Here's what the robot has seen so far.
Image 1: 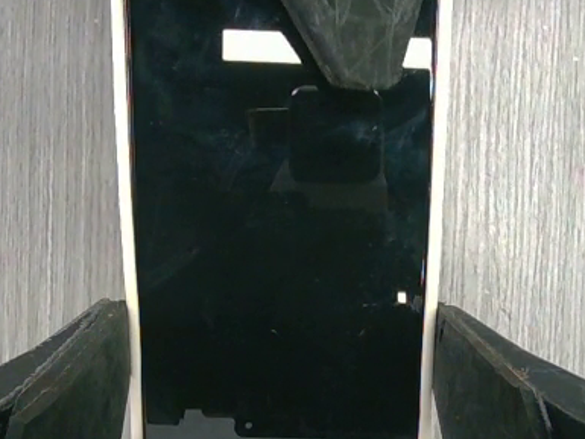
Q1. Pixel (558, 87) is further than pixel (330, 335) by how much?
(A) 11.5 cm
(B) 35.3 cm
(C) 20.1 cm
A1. (A) 11.5 cm

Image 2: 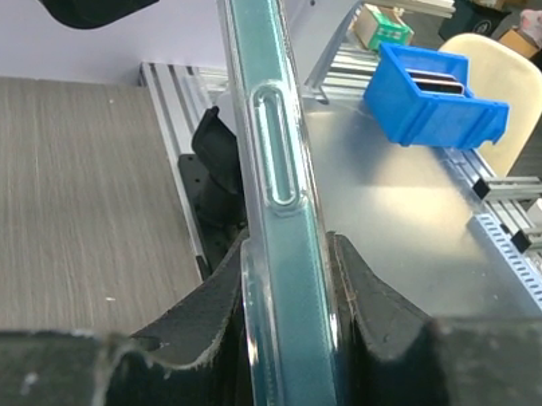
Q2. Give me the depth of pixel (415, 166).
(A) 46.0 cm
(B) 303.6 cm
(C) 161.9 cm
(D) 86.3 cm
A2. (D) 86.3 cm

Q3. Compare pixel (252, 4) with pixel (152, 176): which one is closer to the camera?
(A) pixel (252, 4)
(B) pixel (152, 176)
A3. (A) pixel (252, 4)

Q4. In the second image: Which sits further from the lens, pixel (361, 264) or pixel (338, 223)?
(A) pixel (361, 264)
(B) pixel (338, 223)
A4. (B) pixel (338, 223)

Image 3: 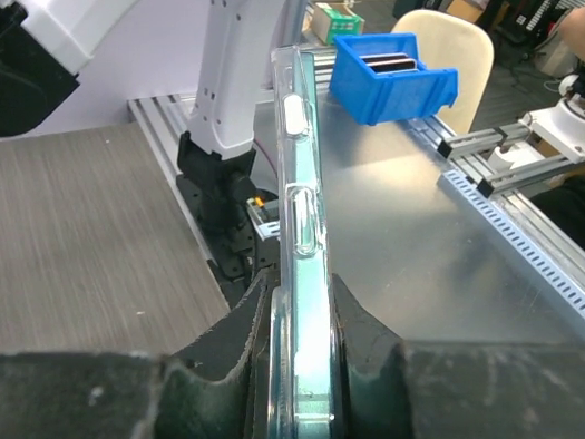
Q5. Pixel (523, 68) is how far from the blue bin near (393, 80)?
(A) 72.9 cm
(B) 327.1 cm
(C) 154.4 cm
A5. (B) 327.1 cm

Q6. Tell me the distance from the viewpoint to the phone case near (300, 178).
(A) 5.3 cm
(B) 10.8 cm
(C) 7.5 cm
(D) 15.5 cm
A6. (B) 10.8 cm

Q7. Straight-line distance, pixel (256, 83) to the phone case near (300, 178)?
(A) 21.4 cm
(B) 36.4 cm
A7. (B) 36.4 cm

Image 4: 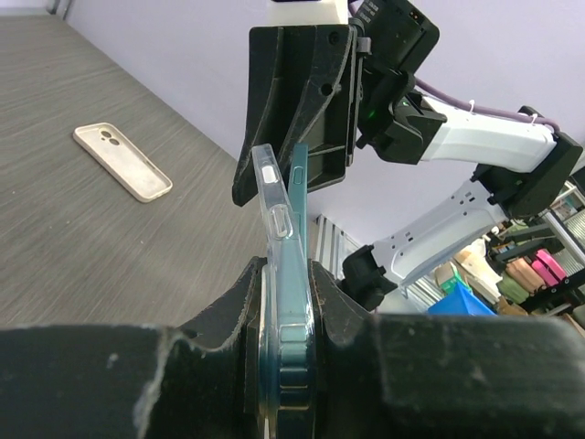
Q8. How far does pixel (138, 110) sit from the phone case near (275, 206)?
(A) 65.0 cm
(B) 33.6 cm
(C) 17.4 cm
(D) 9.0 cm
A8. (A) 65.0 cm

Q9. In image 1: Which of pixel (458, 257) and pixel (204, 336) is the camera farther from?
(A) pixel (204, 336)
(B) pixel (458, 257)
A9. (B) pixel (458, 257)

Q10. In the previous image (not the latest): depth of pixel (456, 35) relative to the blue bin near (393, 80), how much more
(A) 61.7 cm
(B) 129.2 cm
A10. (A) 61.7 cm

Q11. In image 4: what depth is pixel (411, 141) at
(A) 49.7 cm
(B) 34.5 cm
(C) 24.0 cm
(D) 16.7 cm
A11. (B) 34.5 cm

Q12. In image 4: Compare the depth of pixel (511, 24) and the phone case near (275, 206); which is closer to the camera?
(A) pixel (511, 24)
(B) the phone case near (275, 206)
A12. (B) the phone case near (275, 206)

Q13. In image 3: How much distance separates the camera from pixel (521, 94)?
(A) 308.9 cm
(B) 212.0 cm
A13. (A) 308.9 cm

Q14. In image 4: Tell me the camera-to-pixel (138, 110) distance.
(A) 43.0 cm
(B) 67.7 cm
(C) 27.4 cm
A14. (B) 67.7 cm

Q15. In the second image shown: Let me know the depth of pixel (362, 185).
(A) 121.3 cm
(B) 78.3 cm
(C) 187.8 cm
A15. (B) 78.3 cm

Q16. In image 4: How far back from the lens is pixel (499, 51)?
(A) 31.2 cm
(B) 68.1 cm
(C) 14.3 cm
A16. (B) 68.1 cm

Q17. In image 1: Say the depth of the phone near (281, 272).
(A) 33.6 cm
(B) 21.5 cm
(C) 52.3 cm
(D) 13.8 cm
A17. (D) 13.8 cm

